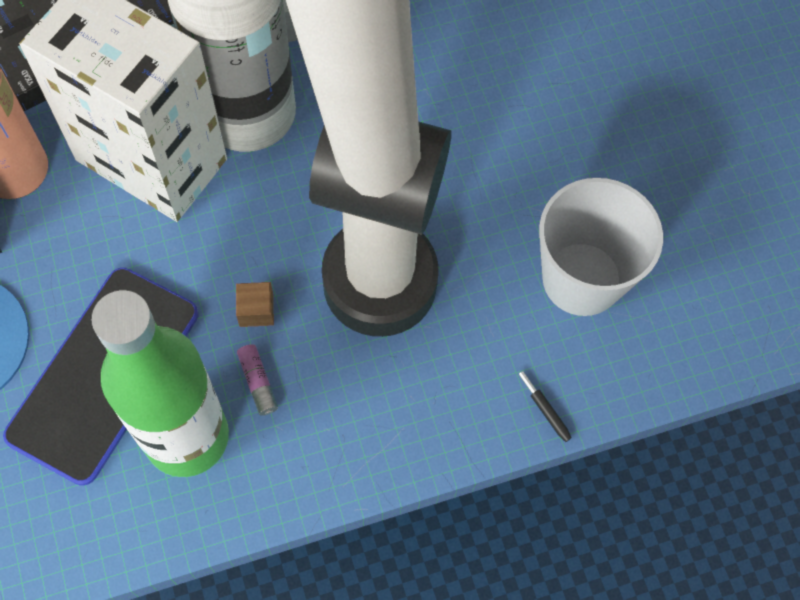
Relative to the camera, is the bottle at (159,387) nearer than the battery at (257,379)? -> Yep
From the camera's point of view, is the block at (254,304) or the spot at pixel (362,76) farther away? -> The block at (254,304)
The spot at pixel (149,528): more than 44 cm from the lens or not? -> Yep
